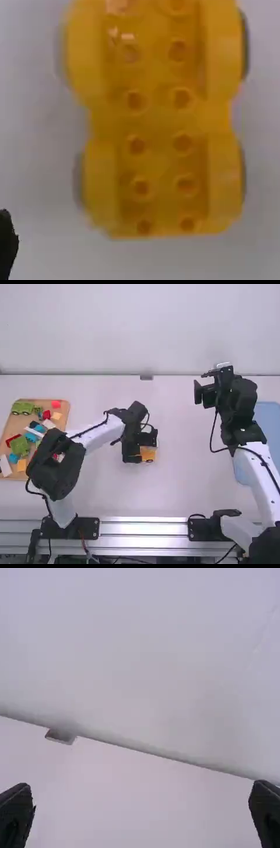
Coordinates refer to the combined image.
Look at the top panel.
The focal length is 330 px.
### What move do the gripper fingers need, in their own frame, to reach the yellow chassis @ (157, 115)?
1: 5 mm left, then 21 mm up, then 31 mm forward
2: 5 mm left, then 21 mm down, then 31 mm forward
1

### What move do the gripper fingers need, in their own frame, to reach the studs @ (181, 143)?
3 mm right, then 10 mm up, then 29 mm forward

